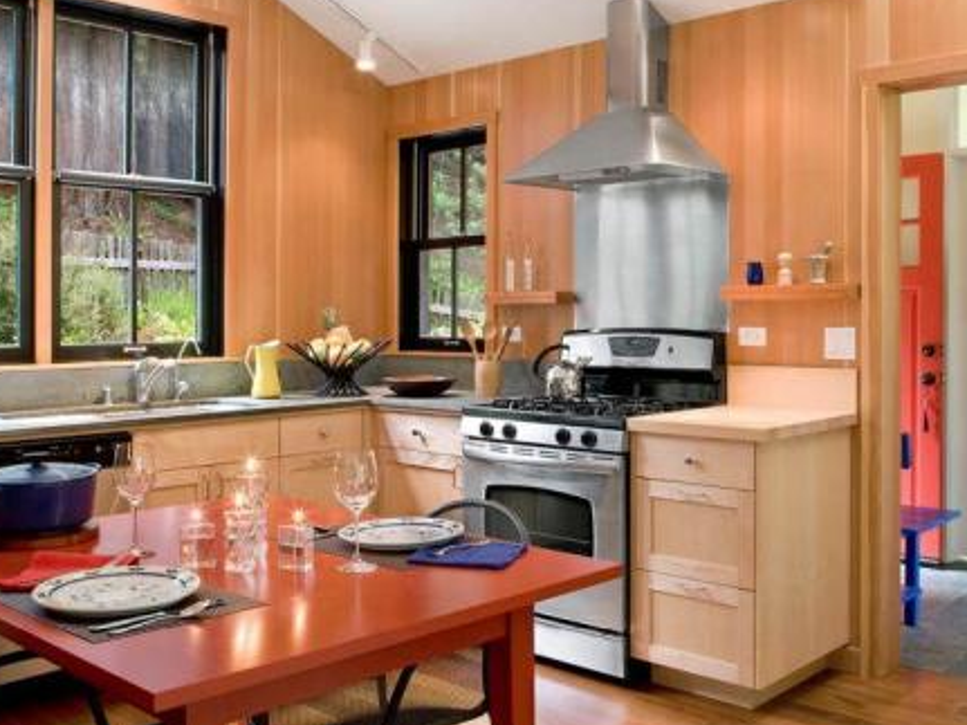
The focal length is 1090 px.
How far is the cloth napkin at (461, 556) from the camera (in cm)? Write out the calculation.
Endpoints: (414, 552), (521, 556)
True span: about 20.9 cm
Span in pixels = sqrt((521 - 414)^2 + (556 - 552)^2) = 107 px
Depth = focal length * true span / span in pixels = 1090 * 20.9 / 107 = 212.9 cm
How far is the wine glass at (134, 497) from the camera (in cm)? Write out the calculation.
Endpoints: (146, 451), (131, 548)
True span: about 20.7 cm
Span in pixels = sqrt((146 - 131)^2 + (548 - 451)^2) = 98 px
Depth = focal length * true span / span in pixels = 1090 * 20.7 / 98 = 230.2 cm
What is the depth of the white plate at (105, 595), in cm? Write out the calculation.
Endpoints: (30, 596), (201, 585)
True span: about 29.1 cm
Span in pixels = sqrt((201 - 30)^2 + (596 - 585)^2) = 171 px
Depth = focal length * true span / span in pixels = 1090 * 29.1 / 171 = 185.5 cm
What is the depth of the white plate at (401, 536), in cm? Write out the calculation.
Endpoints: (337, 533), (464, 533)
True span: about 26.5 cm
Span in pixels = 464 - 337 = 127 px
Depth = focal length * true span / span in pixels = 1090 * 26.5 / 127 = 227.4 cm
